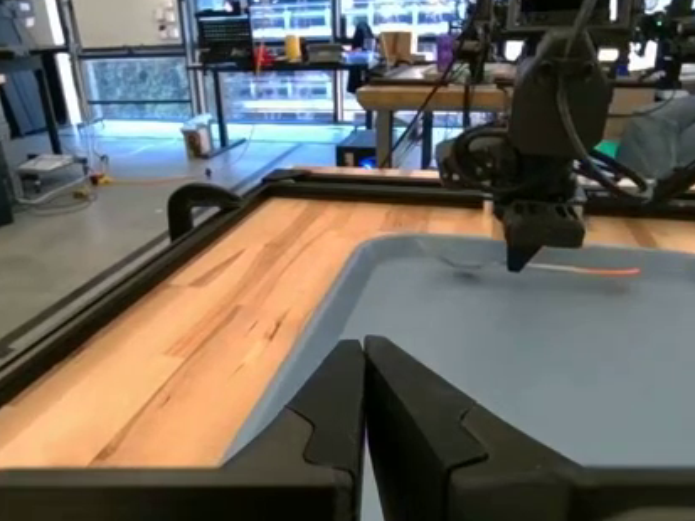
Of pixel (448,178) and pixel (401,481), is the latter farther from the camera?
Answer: no
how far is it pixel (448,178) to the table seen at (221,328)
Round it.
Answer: about 9 inches
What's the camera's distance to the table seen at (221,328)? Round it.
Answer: about 18 inches
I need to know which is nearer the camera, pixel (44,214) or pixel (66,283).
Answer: pixel (66,283)
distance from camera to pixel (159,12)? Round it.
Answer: about 162 inches
